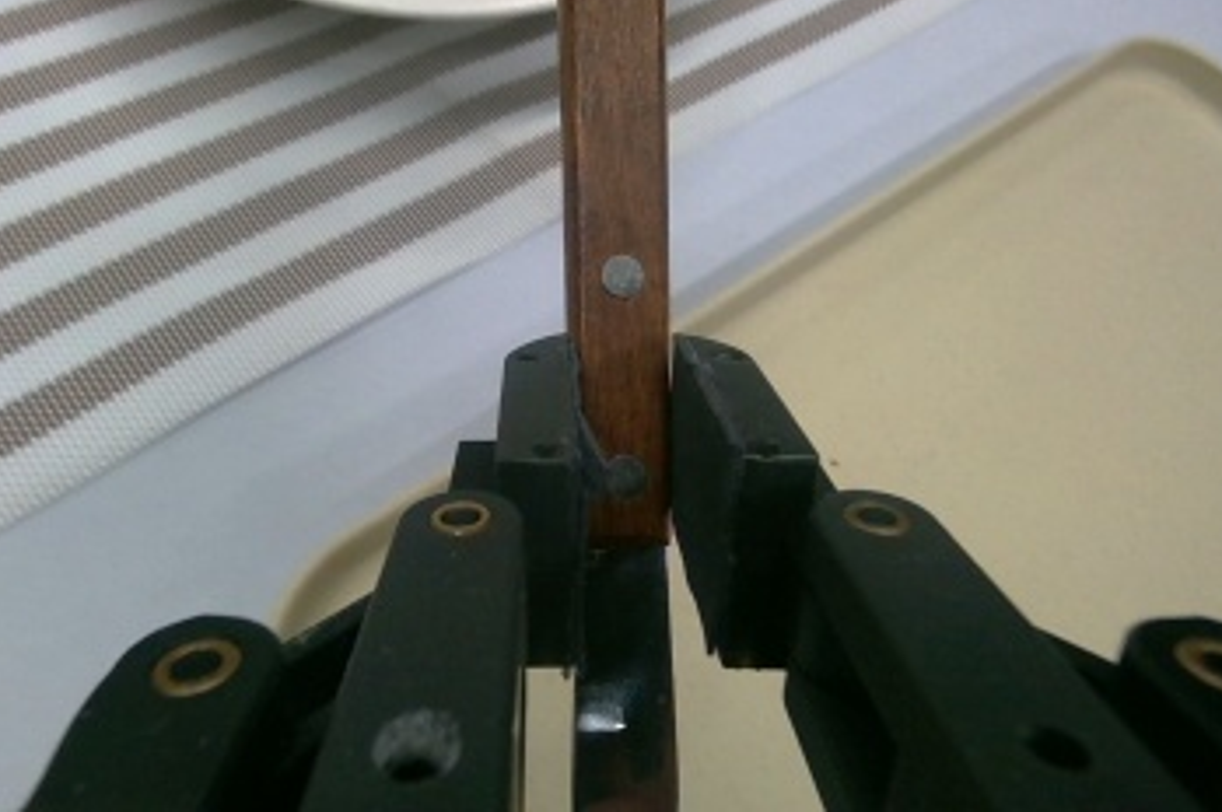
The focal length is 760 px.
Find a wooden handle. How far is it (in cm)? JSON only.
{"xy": [614, 271], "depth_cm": 9.9}
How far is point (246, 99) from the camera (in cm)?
21.5
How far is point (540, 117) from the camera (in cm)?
22.9
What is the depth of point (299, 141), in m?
0.212
